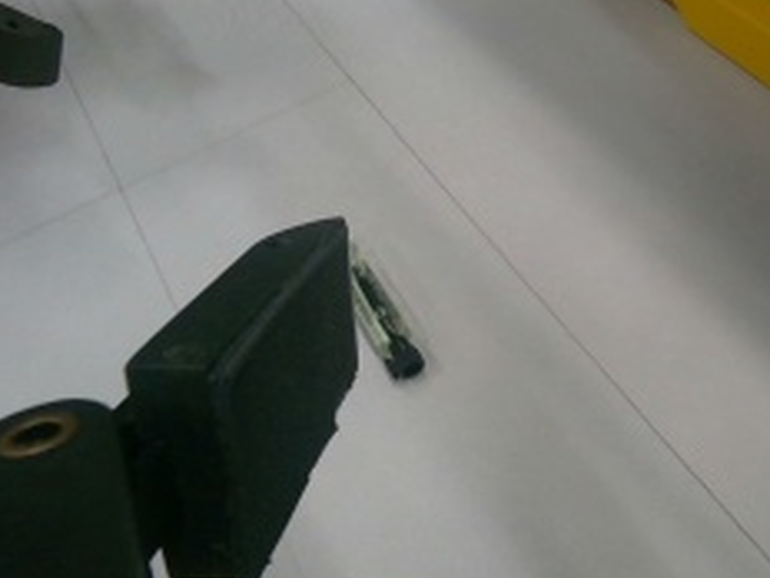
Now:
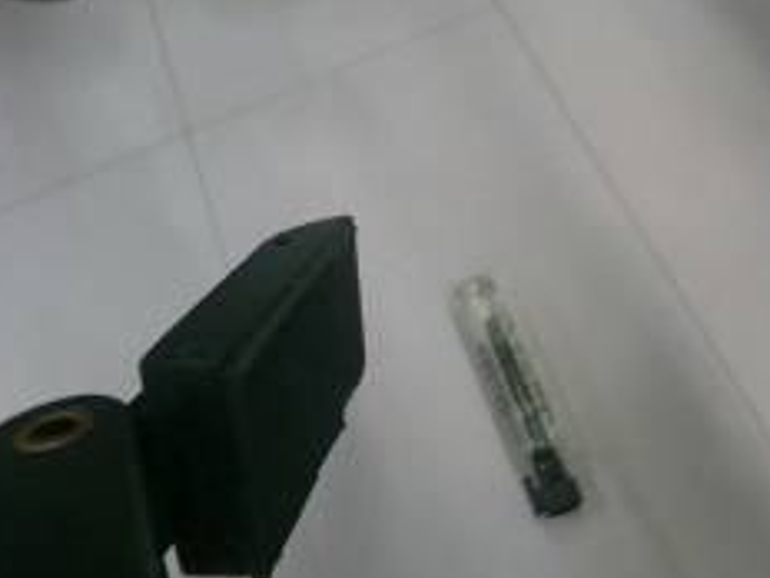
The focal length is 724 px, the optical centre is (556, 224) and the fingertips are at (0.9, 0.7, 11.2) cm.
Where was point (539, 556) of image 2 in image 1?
[397, 408]
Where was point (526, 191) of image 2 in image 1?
[379, 193]
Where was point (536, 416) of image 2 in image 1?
[388, 318]
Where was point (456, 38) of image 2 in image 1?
[322, 105]
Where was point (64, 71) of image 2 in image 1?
[19, 157]
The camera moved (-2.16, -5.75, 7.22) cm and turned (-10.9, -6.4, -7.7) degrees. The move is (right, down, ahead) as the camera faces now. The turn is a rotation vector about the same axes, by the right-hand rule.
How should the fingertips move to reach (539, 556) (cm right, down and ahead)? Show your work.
Same point in image 1: (397, 408)
Lens distortion: small
Without the rotation = (397, 408) rotated by (10.9, 6.4, 7.7) degrees = (470, 248)
Parallax in y = 248 - 556 = -308 px
Pixels from centre = 248 - 224 = 24 px
Depth = (focal length × move down - pixels from centre × move ahead) / parallax = (724 × (-5.75) - 24 × 7.22) / (-308) = (-4163 - 173.28) / (-308) = -4336.28 / (-308) = 14.1 cm
Right of the camera = (x - centre x) × depth / focal length = (539 - 556) × 14.1 / 724 = -0.3 cm
Down from the camera = (y - centre y) × depth / focal length = (556 - 224) × 14.1 / 724 = 6.5 cm
From the fingertips = (right, down, depth) - fingertips = (-0.3, 6.5, 14.1) - (0.9, 0.7, 11.2) = (-1.2, 5.8, 2.9) cm
Is that point where the fingertips would close? no
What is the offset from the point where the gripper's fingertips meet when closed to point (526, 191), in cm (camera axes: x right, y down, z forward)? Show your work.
Same point in image 1: (379, 193)
Lens distortion: small
Without the rotation = (379, 193) rotated by (10.9, 6.4, 7.7) degrees = (474, 36)
Parallax in y = 36 - 191 = -155 px
Pixels from centre = 36 - 224 = -188 px
Depth = (focal length × move down - pixels from centre × move ahead) / parallax = (724 × (-5.75) - (-188) × 7.22) / (-155) = (-4163 - (-1357.36)) / (-155) = -2805.64 / (-155) = 18.1 cm
Right of the camera = (x - centre x) × depth / focal length = (526 - 556) × 18.1 / 724 = -0.8 cm
Down from the camera = (y - centre y) × depth / focal length = (191 - 224) × 18.1 / 724 = -0.8 cm
From the fingertips = (right, down, depth) - fingertips = (-0.8, -0.8, 18.1) - (0.9, 0.7, 11.2) = (-1.7, -1.5, 6.9) cm
Is that point where the fingertips would close? no
